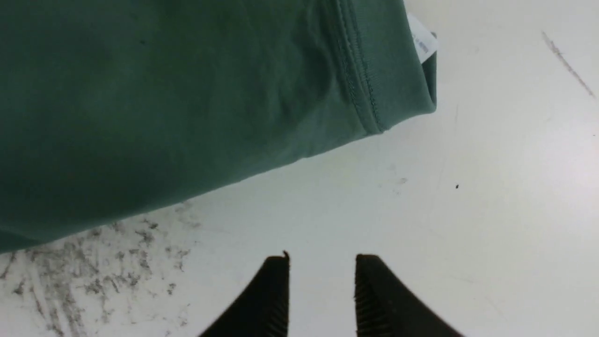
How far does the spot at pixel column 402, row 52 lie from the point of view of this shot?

about 18.3 cm

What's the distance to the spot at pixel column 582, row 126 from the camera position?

about 20.4 cm

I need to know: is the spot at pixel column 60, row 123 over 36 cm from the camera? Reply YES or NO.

NO

